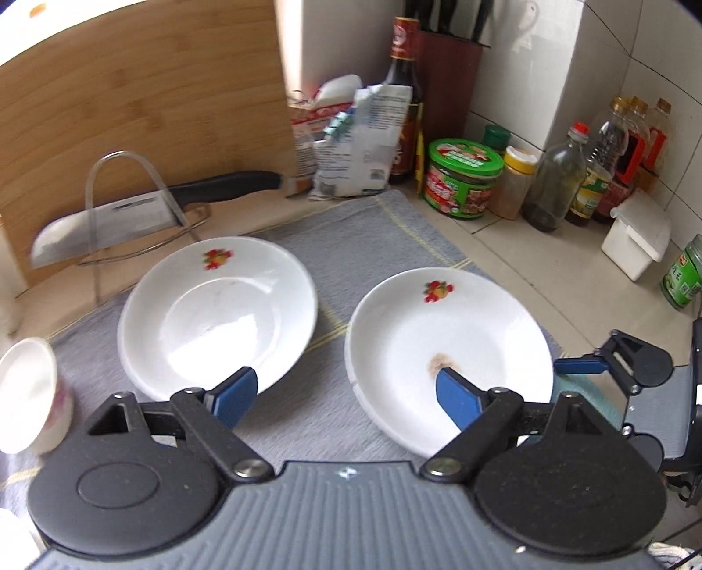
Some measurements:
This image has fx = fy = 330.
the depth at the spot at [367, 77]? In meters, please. 0.422m
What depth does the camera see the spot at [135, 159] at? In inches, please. 10.1in
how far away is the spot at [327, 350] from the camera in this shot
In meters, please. 0.280m
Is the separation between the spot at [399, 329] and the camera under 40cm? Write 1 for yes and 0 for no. 1
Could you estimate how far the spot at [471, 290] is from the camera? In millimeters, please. 306mm
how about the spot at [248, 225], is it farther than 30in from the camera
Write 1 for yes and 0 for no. 0
